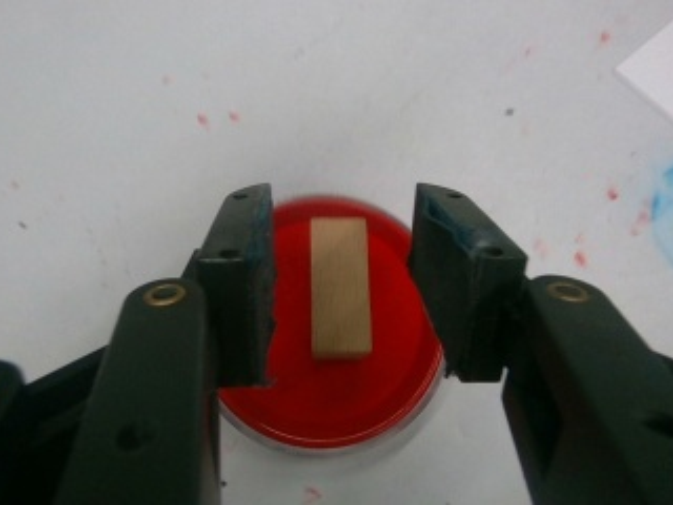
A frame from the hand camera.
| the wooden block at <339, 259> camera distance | 137 mm. |
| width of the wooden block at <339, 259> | 17 mm. |
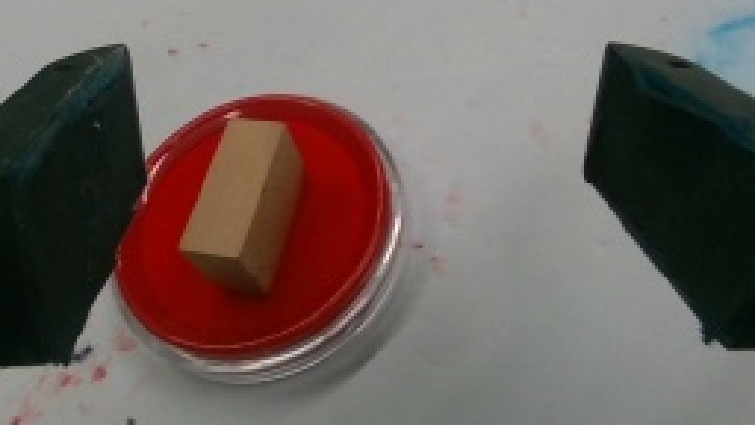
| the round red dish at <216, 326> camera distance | 154 mm. |
